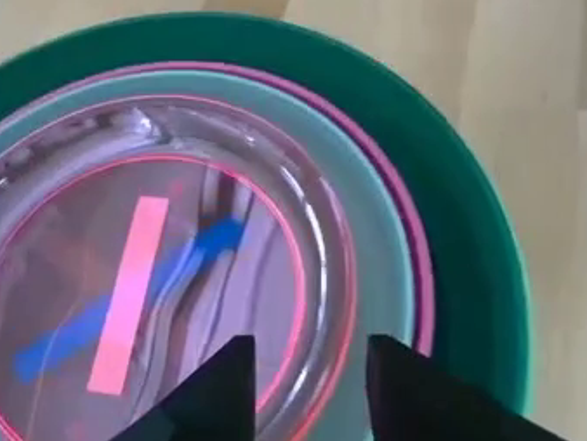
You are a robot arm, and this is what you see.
the dark green plate seen at (481, 342) lateral offset (m) ... right: 0.060
axial distance tip to the dark green plate seen at (481, 342) (m) ... 0.059
